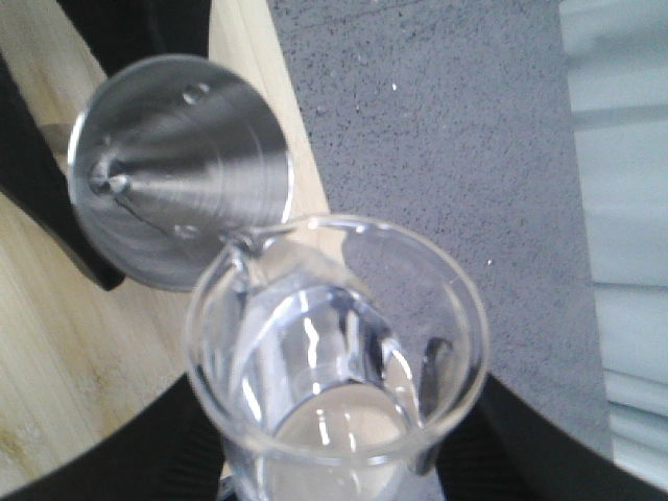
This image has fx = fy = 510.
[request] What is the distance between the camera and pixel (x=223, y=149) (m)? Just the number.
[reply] 0.114
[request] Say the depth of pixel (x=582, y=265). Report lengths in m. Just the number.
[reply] 0.555
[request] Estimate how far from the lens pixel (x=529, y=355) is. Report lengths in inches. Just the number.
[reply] 19.7
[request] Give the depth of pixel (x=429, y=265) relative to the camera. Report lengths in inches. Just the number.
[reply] 5.5
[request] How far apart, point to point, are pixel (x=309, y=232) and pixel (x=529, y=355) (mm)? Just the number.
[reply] 464
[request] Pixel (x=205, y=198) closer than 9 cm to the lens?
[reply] No
